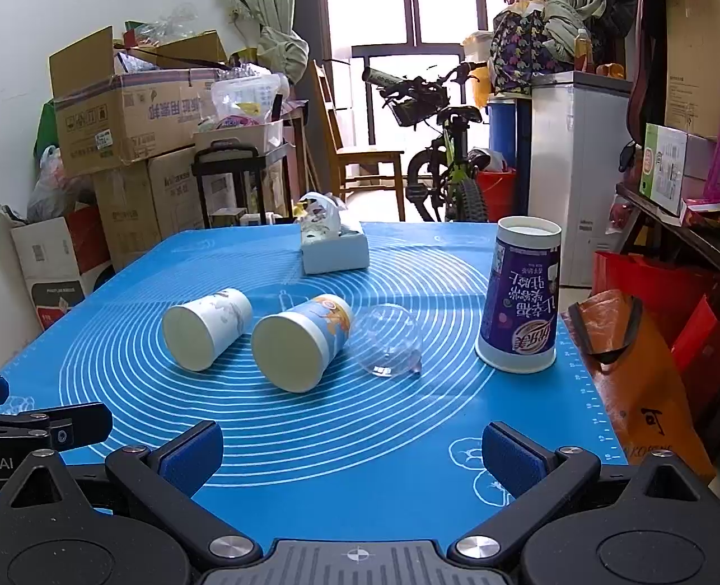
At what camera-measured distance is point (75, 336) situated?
1.503ft

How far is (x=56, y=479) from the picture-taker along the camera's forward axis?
0.061m

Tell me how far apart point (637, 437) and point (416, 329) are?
43.7 cm

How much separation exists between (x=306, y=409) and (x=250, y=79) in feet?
3.323

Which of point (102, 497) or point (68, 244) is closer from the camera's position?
point (102, 497)

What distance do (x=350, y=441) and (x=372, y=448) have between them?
0.018 metres

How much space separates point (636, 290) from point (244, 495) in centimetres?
104.6

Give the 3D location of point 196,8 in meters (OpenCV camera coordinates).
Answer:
(-0.761, -1.370, 1.547)

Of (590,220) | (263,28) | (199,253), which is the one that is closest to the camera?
(199,253)

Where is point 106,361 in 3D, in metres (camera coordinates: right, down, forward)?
(-0.282, 0.071, 0.401)

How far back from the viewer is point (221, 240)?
75.2 cm

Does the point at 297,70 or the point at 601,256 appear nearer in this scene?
the point at 601,256

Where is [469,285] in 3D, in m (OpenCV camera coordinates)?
(0.137, -0.010, 0.514)

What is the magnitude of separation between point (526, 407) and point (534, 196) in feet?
5.690

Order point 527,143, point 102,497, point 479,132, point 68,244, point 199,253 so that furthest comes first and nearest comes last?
point 479,132 > point 527,143 > point 68,244 > point 199,253 > point 102,497

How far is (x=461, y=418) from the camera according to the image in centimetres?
30.4

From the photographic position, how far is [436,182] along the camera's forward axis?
1.686m

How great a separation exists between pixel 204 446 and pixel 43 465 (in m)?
0.053

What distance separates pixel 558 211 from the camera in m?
1.478

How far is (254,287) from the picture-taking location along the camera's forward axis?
0.550 metres

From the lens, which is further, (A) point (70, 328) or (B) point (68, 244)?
(B) point (68, 244)

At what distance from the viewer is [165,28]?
1438mm

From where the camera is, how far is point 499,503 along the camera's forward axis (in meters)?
0.228
